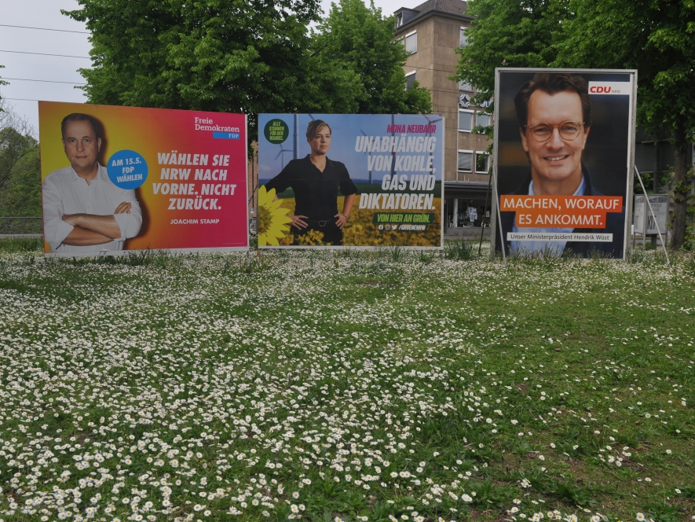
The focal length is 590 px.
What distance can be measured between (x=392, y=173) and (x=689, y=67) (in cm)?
978

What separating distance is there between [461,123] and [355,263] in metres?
43.6

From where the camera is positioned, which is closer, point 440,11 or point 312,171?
point 312,171

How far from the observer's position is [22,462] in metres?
3.95

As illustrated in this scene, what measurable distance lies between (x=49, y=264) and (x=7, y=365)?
9.89 m

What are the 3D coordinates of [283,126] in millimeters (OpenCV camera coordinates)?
(-1843, -3899, 17179)

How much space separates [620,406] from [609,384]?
62cm

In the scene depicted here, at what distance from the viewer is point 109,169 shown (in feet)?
51.3

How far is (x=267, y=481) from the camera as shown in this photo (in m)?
3.91

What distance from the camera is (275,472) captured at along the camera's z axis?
4.02 m

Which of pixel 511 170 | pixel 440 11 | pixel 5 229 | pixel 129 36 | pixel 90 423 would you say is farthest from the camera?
pixel 440 11

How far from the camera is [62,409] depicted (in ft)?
16.2

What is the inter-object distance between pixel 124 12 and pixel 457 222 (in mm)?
33189

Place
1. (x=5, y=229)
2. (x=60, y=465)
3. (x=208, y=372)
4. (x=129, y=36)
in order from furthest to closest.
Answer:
(x=5, y=229), (x=129, y=36), (x=208, y=372), (x=60, y=465)

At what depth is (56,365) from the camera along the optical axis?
6.15 metres

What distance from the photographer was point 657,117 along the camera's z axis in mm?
19803

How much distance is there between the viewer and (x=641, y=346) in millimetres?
7372

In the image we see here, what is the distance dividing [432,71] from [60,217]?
148ft

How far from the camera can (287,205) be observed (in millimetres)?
17243

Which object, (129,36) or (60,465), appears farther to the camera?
(129,36)

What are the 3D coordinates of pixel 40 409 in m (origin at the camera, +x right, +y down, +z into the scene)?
(-2.58, 1.24, 4.94)

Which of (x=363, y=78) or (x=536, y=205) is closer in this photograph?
(x=536, y=205)

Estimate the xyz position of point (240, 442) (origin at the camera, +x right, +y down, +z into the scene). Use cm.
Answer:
(-81, 137, 449)
